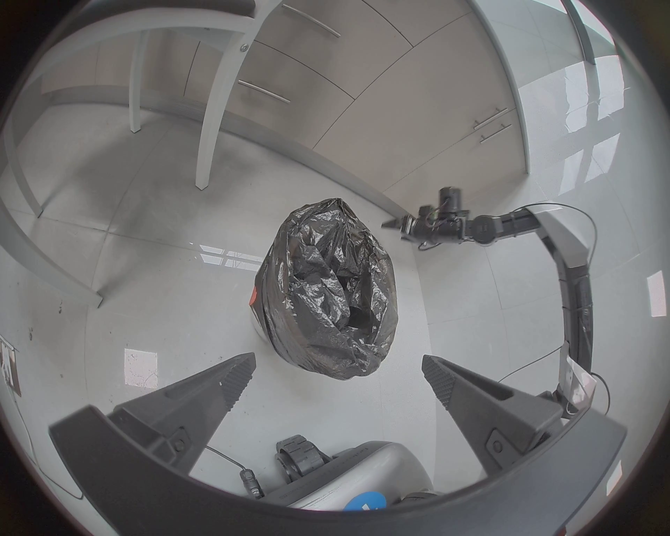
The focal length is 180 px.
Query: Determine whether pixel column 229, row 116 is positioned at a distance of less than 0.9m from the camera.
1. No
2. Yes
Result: 2. Yes
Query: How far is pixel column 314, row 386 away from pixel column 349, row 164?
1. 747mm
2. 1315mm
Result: 1. 747mm
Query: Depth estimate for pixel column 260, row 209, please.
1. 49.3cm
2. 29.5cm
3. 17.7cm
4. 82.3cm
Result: 1. 49.3cm
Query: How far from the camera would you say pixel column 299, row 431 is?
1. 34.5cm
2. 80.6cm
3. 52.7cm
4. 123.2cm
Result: 1. 34.5cm
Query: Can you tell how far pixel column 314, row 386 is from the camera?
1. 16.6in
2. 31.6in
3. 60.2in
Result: 1. 16.6in
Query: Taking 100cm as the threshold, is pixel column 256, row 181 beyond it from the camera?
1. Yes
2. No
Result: 2. No
